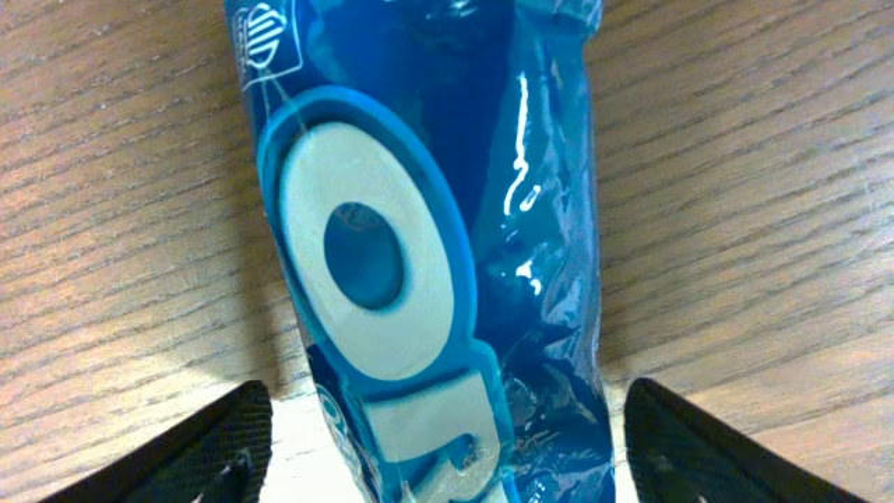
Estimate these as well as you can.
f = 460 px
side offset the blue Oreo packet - 2 mm to the left
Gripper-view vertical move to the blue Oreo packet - Up
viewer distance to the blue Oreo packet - 49 mm
